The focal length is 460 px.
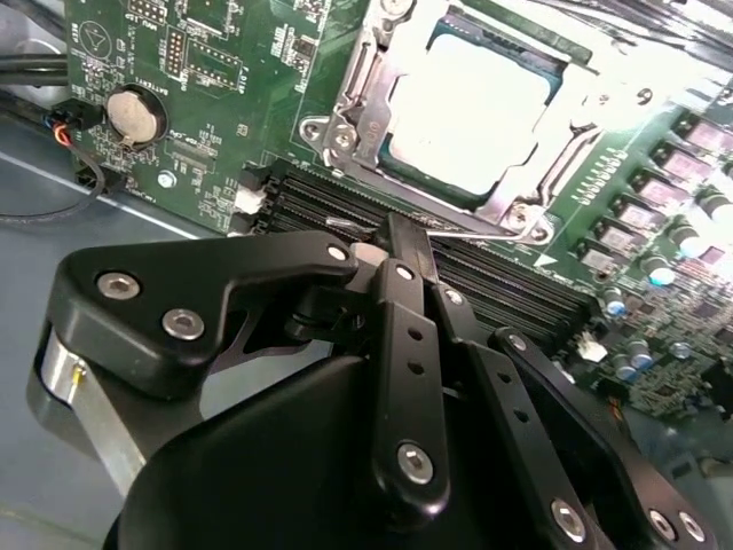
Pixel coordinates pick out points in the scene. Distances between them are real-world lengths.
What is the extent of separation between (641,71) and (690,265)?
0.08m

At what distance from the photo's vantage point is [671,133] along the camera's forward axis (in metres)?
0.15

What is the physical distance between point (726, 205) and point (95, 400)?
0.18 metres

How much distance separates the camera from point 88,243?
0.18 metres

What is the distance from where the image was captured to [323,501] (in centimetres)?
6.2

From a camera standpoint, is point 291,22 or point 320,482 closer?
point 320,482

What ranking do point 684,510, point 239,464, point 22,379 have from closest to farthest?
point 239,464 < point 684,510 < point 22,379

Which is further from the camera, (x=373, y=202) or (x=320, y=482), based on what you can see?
(x=373, y=202)

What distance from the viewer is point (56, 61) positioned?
184mm

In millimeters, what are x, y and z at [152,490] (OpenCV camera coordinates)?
(-25, 26, 54)

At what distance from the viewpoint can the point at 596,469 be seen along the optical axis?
9.3 cm

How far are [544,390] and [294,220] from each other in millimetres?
119

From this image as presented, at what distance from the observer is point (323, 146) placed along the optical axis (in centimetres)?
16.8

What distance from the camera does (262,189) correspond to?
0.17 meters

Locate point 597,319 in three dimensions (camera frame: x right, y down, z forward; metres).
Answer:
(0.091, 0.019, 0.178)

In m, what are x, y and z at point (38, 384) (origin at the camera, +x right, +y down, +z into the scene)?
(-0.058, 0.020, 0.079)

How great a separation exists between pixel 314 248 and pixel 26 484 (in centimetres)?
9.5

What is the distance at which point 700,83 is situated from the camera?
5.35 inches

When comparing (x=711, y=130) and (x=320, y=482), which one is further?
(x=711, y=130)

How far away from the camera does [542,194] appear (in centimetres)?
16.1

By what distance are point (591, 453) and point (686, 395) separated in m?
0.15

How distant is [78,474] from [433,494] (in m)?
0.11

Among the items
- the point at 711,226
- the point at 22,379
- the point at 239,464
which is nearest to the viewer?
the point at 239,464
